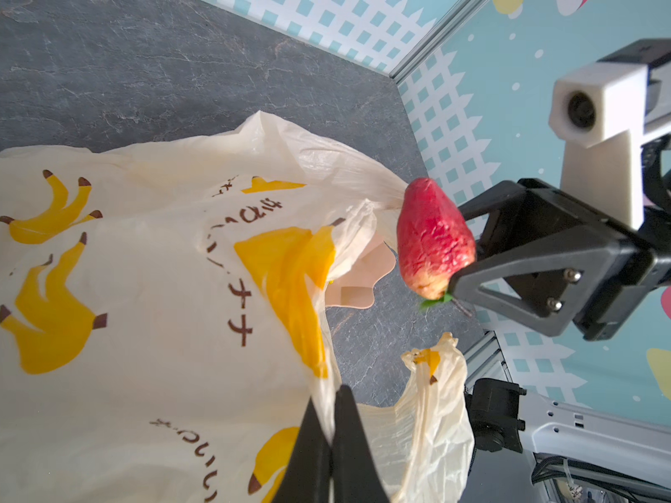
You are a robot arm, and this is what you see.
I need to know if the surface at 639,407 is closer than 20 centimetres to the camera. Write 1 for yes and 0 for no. 0
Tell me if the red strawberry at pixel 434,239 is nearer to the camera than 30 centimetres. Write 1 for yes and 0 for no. 1
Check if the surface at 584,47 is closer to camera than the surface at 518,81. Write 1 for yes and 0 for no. 1
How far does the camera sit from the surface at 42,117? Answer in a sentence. The range from the camera to the surface at 42,117 is 28.7 centimetres.
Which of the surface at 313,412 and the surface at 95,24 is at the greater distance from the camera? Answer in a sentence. Ranking the surface at 313,412 and the surface at 95,24 by depth, the farther comes out as the surface at 95,24.
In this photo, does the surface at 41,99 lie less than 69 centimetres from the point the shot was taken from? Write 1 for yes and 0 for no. 1
